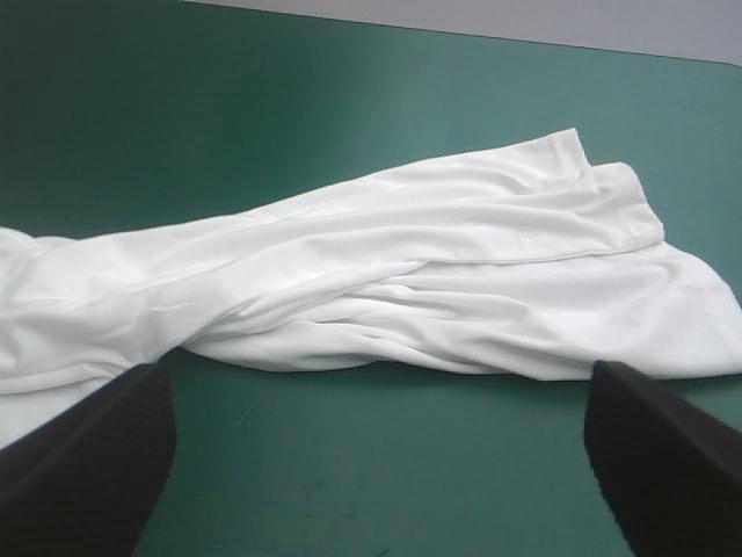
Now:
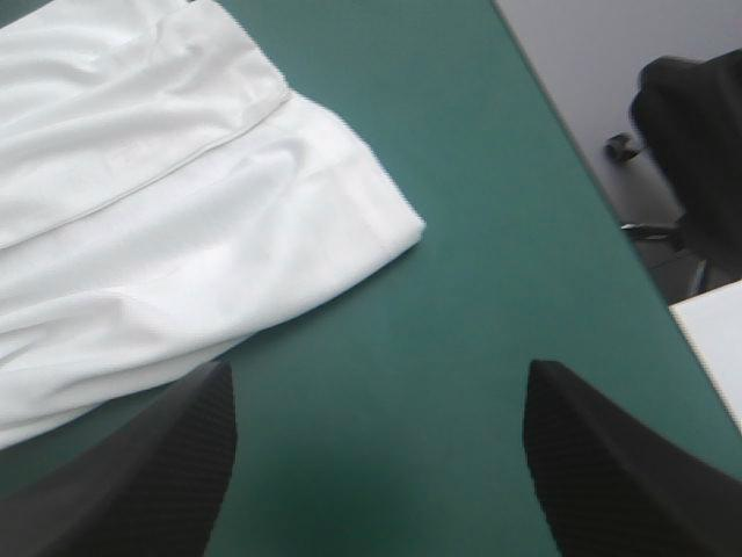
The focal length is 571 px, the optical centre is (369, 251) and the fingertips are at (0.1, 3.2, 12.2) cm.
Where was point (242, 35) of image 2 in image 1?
[641, 191]
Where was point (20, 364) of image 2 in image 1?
[450, 320]
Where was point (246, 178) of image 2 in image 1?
[621, 276]
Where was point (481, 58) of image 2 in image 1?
out of view
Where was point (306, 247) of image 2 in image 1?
[670, 330]
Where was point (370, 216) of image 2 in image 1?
[724, 332]
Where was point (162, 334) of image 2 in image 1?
[557, 337]
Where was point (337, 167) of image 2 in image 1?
[703, 289]
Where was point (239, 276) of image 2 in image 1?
[610, 329]
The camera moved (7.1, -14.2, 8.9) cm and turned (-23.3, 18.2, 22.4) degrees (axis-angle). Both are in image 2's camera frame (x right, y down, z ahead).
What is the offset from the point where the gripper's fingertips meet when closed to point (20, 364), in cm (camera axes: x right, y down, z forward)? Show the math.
Match in image 1: (450, 320)
Lens distortion: small
Corrected for the turn = (450, 320) rotated by (23.3, -18.2, -22.4) degrees = (242, 85)
Parallax in y = 85 − 364 = -279 px
Pixels from centre = 85 − 251 = -166 px
Depth = (focal length × move down − pixels from centre × move ahead) / parallax = (571 × (-14.2) − (-166) × 8.9) / (-279) = (-8108.2 − (-1477.4)) / (-279) = -6630.8 / (-279) = 23.8 cm
Right of the camera = (x − centre x) × depth / focal length = (20 − 369) × 23.8 / 571 = -14.5 cm
Down from the camera = (y − centre y) × depth / focal length = (364 − 251) × 23.8 / 571 = 4.7 cm
From the fingertips = (right, down, depth) − fingertips = (-14.5, 4.7, 23.8) − (0.1, 3.2, 12.2) = (-14.6, 1.5, 11.6) cm
Between the fingers? no
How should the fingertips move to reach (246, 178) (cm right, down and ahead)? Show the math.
Match in image 1: (621, 276)
Lens distortion: small
Corrected for the turn = (621, 276) rotated by (23.3, -18.2, -22.4) degrees = (385, -21)
Parallax in y = -21 − 178 = -199 px
Pixels from centre = -21 − 251 = -272 px
Depth = (focal length × move down − pixels from centre × move ahead) / parallax = (571 × (-14.2) − (-272) × 8.9) / (-199) = (-8108.2 − (-2420.8)) / (-199) = -5687.4 / (-199) = 28.6 cm
Right of the camera = (x − centre x) × depth / focal length = (246 − 369) × 28.6 / 571 = -6.2 cm
Down from the camera = (y − centre y) × depth / focal length = (178 − 251) × 28.6 / 571 = -3.7 cm
From the fingertips = (right, down, depth) − fingertips = (-6.2, -3.7, 28.6) − (0.1, 3.2, 12.2) = (-6.3, -6.9, 16.4) cm
Between the fingers? no
